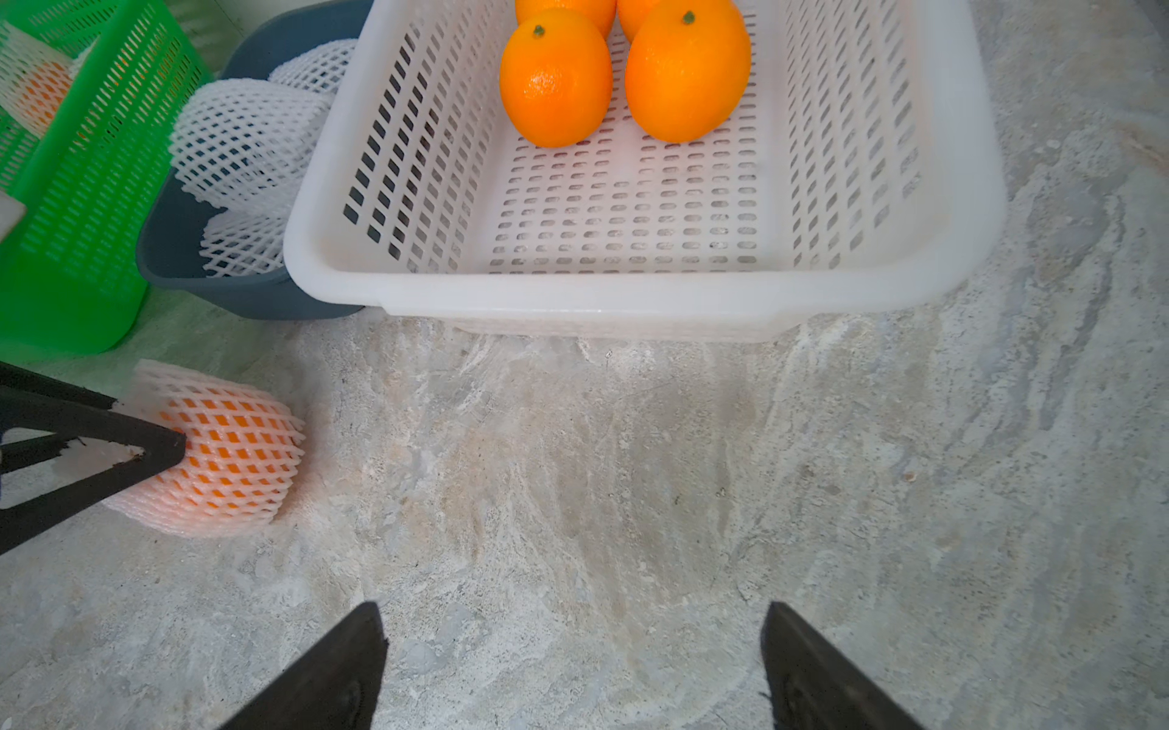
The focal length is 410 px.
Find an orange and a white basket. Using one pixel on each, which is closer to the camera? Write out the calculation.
Orange: at (558, 67), depth ≈ 25.4 cm
White basket: at (838, 201), depth ≈ 19.1 cm
Comparison: 19.1 < 25.4
Closer: white basket
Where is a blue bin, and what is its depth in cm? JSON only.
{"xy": [265, 295], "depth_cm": 26.7}
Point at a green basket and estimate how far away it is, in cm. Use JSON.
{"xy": [87, 178], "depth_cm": 31.5}
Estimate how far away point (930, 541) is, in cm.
18.7
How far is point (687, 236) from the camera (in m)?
0.257
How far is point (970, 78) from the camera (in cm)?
13.7
